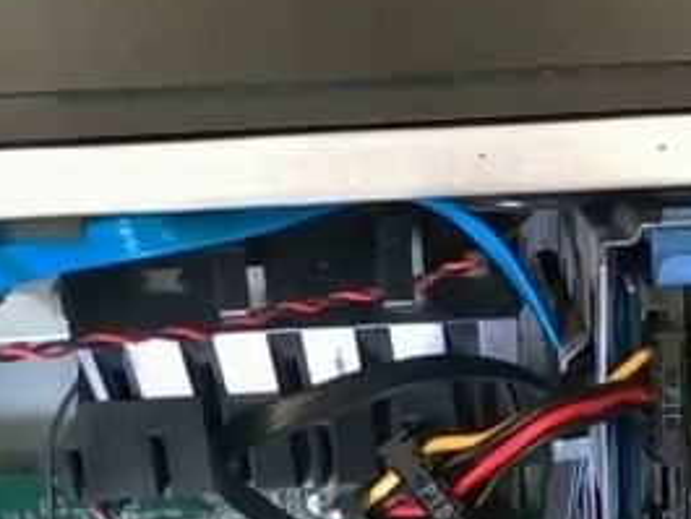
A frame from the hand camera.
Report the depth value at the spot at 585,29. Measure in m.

around 0.158 meters

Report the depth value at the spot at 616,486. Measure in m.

around 0.194 meters

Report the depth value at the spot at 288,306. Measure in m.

around 0.226 meters

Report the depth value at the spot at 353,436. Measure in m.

around 0.257 meters

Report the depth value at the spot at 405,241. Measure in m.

around 0.230 meters

